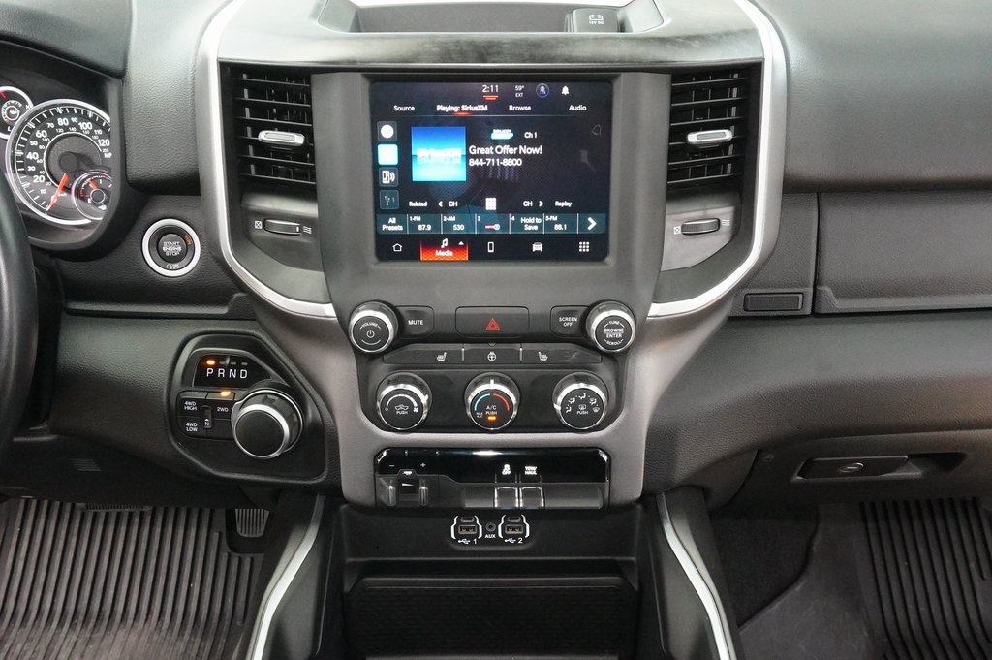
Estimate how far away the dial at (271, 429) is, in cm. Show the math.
Edge pixels: (230, 424), (303, 424)
True size ≈ 5.5 cm
Apparent size = 303 − 230 = 73 px
Focal length ≈ 990 px
Distance from the camera = focal length × true size ÷ apparent size = 990 × 5.5 ÷ 73 = 74.6 cm
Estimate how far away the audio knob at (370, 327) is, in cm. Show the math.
Edge pixels: (373, 301), (373, 354)
True size ≈ 3.9 cm
Apparent size = 354 − 301 = 53 px
Distance from the camera = focal length × true size ÷ apparent size = 990 × 3.9 ÷ 53 = 72.8 cm
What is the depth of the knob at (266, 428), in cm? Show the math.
Edge pixels: (230, 424), (303, 424)
True size ≈ 5.5 cm
Apparent size = 303 − 230 = 73 px
Distance from the camera = focal length × true size ÷ apparent size = 990 × 5.5 ÷ 73 = 74.6 cm
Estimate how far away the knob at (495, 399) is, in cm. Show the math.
Edge pixels: (492, 373), (492, 431)
True size ≈ 4.4 cm
Apparent size = 431 − 373 = 58 px
Distance from the camera = focal length × true size ÷ apparent size = 990 × 4.4 ÷ 58 = 75.1 cm
